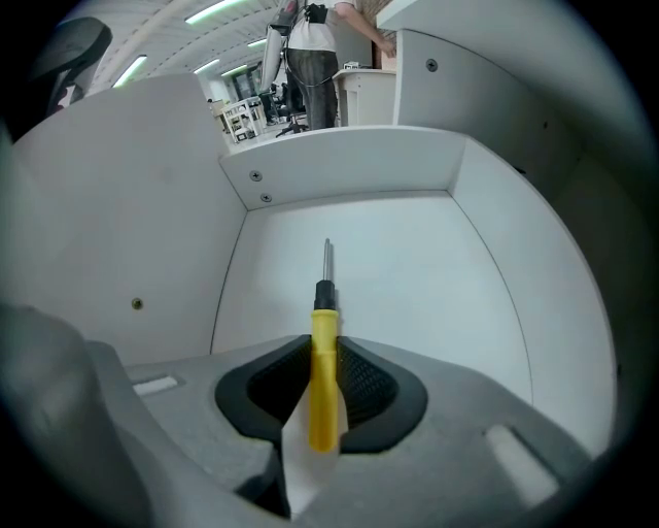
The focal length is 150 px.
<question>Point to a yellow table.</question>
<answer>Can't see any yellow table.</answer>
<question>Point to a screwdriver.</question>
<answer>(323, 382)</answer>
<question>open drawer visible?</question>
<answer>Yep.</answer>
